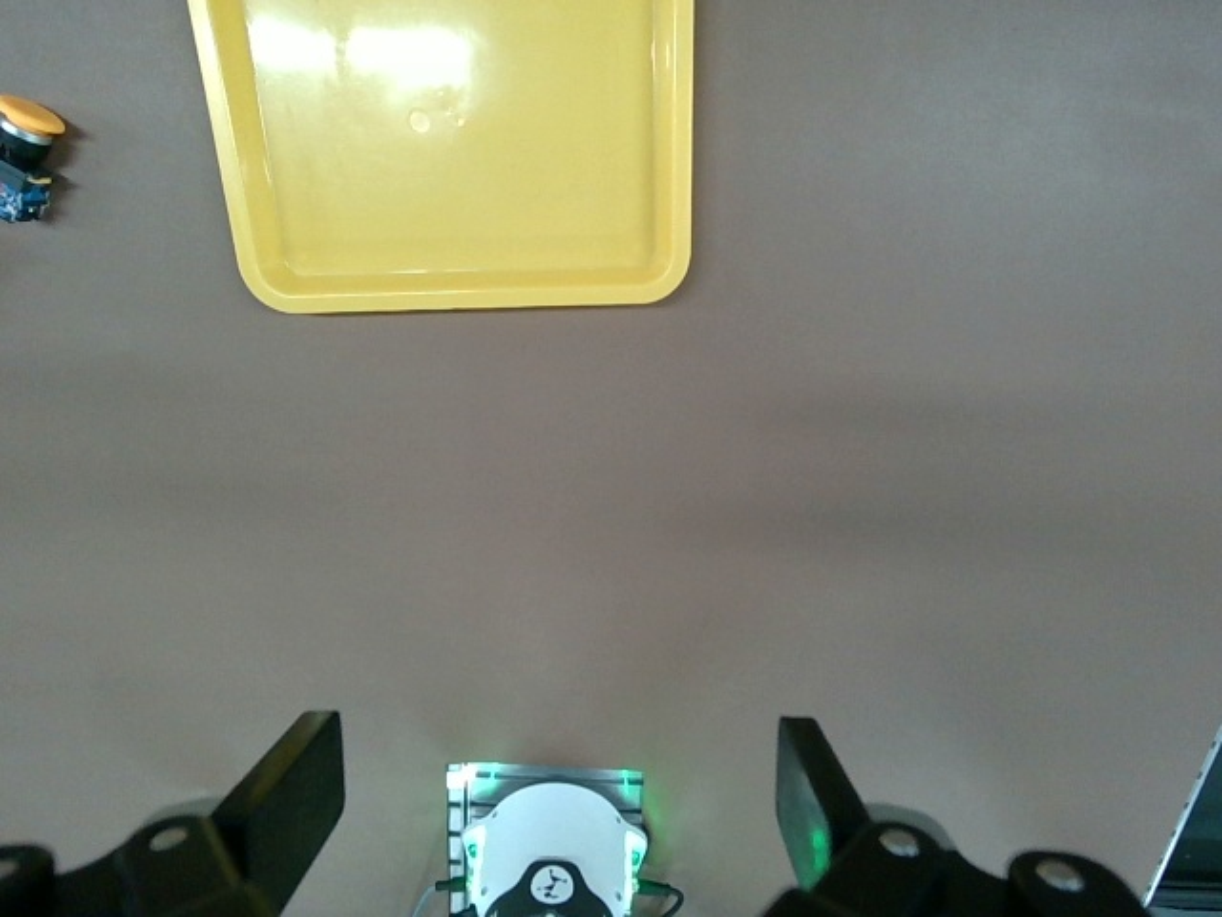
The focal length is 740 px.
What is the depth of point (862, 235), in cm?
56.8
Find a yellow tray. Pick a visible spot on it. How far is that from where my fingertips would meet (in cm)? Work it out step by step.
Where the fingertips would meet: pixel (567, 730), depth ≈ 16.4 cm
Yellow tray: pixel (461, 144), depth ≈ 54.2 cm
Forward = object depth - fingertip depth = 54.2 - 16.4 = 37.8 cm
Right of the fingertips ≈ -10.3 cm
Down from the fingertips ≈ -29.3 cm
Total distance = √(forward² + right² + down²) = √(37.8² + (-10.3)² + (-29.3)²) = 48.9 cm
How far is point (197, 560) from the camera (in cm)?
65.3
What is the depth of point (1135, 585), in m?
0.679
